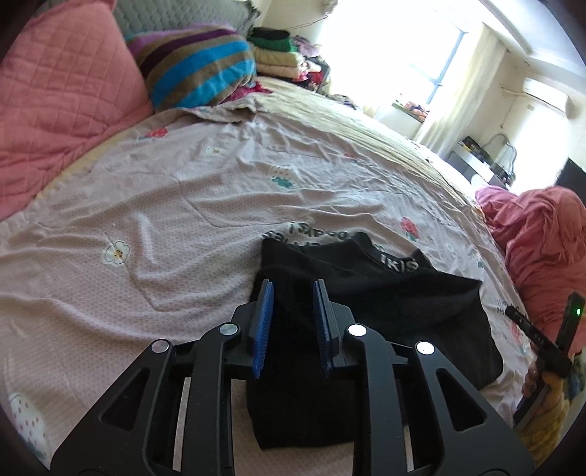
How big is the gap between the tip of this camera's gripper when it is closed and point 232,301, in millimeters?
98

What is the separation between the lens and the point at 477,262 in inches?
18.67

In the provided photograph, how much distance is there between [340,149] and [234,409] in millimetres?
626

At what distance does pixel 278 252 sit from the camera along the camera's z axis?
0.801 ft

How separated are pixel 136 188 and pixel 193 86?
1.218ft

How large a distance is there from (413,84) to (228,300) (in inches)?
134.82

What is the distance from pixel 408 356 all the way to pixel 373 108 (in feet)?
9.66

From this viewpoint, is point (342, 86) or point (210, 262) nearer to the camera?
point (210, 262)

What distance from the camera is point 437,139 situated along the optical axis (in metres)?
2.33

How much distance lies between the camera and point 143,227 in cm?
21.7

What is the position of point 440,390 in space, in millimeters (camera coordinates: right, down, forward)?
(42, 45, 42)

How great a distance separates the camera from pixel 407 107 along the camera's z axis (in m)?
2.25

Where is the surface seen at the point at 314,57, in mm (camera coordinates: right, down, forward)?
(215, -1770, 1757)

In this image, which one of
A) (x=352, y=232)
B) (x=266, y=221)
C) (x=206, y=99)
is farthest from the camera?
(x=206, y=99)

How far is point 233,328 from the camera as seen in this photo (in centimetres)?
7.4

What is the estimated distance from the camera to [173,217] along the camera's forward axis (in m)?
0.25

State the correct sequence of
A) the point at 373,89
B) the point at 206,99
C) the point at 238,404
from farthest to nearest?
the point at 373,89
the point at 206,99
the point at 238,404

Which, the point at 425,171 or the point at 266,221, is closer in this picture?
the point at 266,221

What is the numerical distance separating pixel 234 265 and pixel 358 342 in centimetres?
18.3

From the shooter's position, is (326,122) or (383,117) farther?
(383,117)

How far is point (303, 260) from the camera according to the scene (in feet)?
0.80

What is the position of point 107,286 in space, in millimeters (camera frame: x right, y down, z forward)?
(-177, 50, 157)

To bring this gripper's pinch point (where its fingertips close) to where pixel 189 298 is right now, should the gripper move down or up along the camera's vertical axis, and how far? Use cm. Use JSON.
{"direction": "down", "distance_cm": 2.5}

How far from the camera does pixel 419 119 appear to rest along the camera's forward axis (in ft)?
7.57

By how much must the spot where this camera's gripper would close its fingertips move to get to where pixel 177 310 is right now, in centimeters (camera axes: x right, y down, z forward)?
(-10.2, 3.4, 4.4)

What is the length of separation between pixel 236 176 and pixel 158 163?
13.2 cm

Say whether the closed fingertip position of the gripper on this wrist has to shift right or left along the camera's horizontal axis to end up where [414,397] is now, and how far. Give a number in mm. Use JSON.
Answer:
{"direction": "right", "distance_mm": 37}
